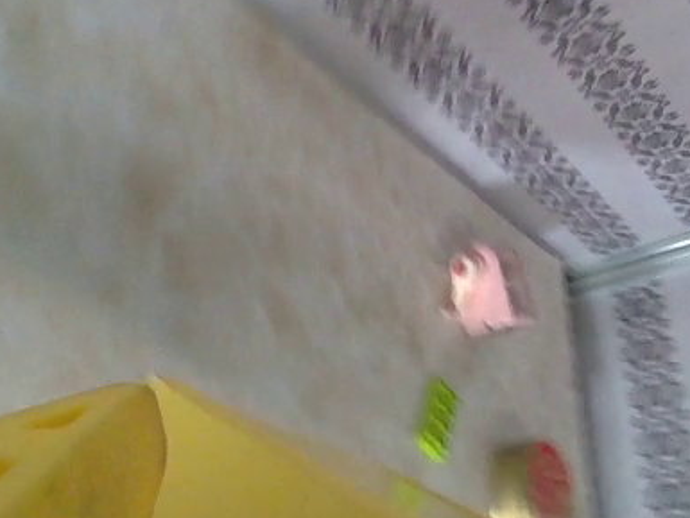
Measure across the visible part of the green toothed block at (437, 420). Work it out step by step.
Real size ~ 6.7 cm
Edges: (429, 458), (445, 383)
Size in pixels = sqrt((445 - 429)**2 + (458 - 383)**2) = 77 px
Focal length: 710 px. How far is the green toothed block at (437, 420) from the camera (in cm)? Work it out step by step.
Distance = focal length * real size / size in pixels = 710 * 6.7 / 77 = 61.8 cm
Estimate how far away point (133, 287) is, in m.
0.411
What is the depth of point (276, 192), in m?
0.544
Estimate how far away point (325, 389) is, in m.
0.511
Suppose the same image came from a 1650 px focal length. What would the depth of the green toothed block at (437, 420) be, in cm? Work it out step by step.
Distance = focal length * real size / size in pixels = 1650 * 6.7 / 77 = 143.6 cm
